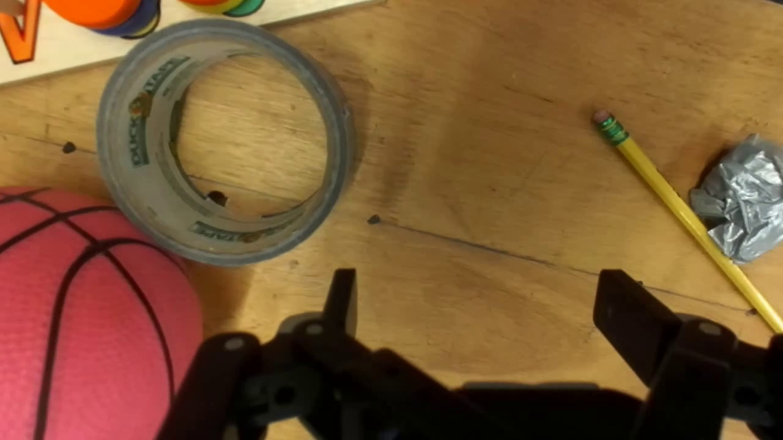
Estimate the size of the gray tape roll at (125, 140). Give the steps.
Actual size ~ 8.8 cm
Edges: (114, 72), (328, 213)
Size in pixels = sqrt((328 - 114)**2 + (213 - 72)**2) = 256 px
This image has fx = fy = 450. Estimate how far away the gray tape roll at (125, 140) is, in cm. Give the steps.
Distance = focal length * actual size / size in pixels = 450 * 8.8 / 256 = 15.5 cm
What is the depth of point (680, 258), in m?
0.233
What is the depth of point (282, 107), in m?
0.206
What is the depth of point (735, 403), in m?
0.112
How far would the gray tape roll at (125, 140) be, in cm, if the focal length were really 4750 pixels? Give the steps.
Distance = focal length * actual size / size in pixels = 4750 * 8.8 / 256 = 163.3 cm
